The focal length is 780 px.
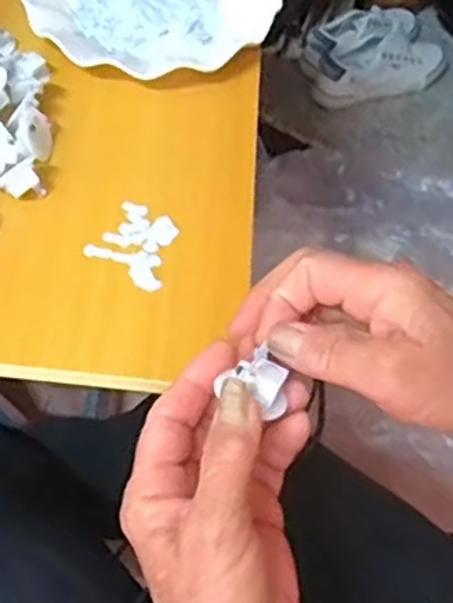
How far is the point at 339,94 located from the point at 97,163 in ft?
2.940

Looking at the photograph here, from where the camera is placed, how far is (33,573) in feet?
1.590

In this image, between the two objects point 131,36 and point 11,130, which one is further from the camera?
point 131,36

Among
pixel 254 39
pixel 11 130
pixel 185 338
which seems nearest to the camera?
pixel 185 338

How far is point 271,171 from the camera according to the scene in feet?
3.667

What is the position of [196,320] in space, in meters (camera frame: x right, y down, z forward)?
(-0.017, 0.011, 0.437)

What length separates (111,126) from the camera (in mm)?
531

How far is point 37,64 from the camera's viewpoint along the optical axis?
546 millimetres

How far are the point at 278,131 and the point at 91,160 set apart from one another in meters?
0.819

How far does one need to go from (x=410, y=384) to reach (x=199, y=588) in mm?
118

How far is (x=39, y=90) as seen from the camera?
527mm

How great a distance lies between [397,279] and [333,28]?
3.697 feet

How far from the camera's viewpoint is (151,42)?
0.589 metres

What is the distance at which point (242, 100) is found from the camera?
0.554 meters

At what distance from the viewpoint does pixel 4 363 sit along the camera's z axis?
40.8cm

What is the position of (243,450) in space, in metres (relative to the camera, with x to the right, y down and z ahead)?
(0.006, 0.060, 0.313)

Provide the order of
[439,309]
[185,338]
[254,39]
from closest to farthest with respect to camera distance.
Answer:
[439,309] → [185,338] → [254,39]

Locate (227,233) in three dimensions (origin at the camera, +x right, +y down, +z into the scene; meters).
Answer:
(-0.001, -0.041, 0.480)

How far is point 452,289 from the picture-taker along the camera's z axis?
3.292 ft

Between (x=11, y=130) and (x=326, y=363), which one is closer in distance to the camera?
(x=326, y=363)

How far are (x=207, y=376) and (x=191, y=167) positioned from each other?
0.199m

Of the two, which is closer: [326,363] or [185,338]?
[326,363]

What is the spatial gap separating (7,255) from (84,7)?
245 mm
